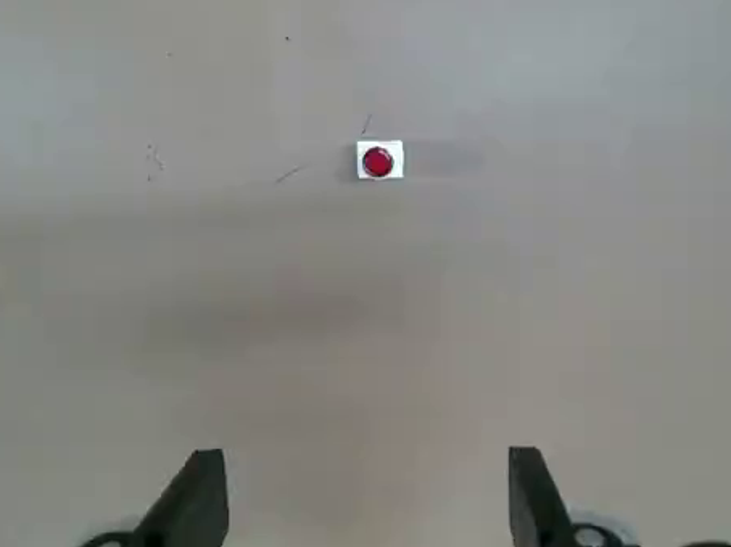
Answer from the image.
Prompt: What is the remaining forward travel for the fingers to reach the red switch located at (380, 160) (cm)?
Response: Roughly 33.0 cm.

